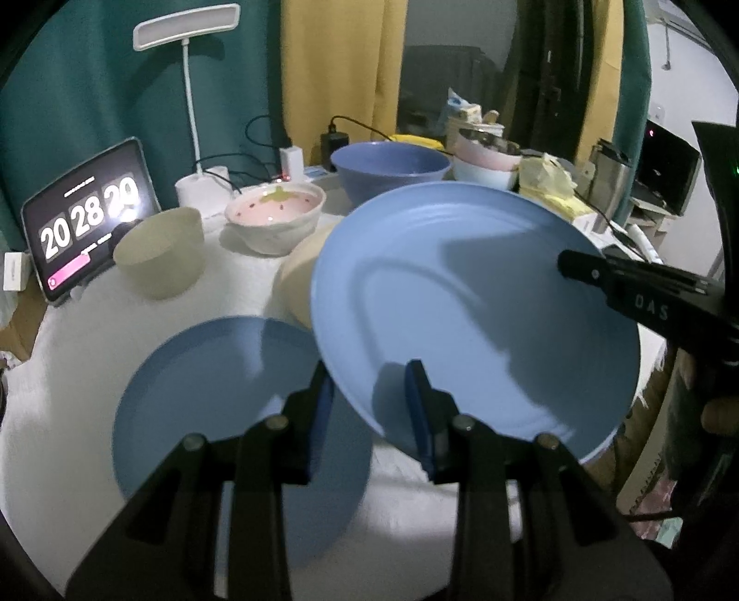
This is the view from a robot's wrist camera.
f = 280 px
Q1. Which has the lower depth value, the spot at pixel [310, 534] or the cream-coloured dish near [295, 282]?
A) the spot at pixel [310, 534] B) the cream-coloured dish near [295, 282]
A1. A

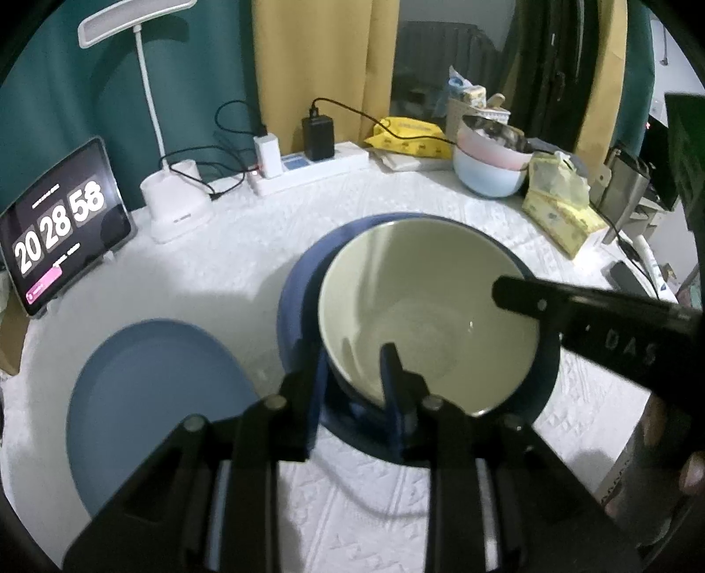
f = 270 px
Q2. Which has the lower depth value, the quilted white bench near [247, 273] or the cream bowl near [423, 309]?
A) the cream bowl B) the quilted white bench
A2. A

